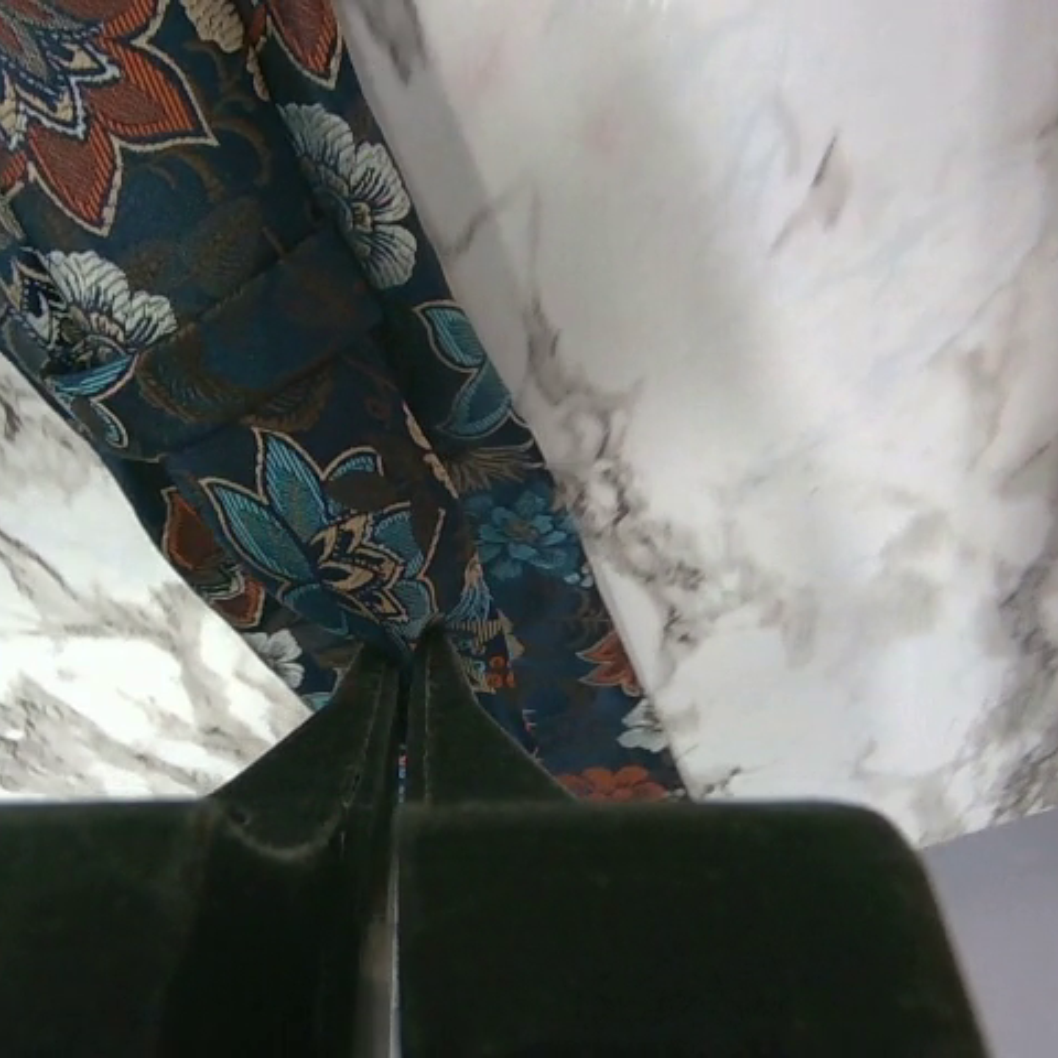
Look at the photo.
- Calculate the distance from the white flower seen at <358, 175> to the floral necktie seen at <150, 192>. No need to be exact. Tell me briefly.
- 1 in
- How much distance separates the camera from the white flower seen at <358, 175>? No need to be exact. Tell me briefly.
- Approximately 5 in.
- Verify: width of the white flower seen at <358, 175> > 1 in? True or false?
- false
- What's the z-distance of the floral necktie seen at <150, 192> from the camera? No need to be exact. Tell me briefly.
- 4 in from the camera.
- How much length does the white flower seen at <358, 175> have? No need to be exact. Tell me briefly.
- 1 in.
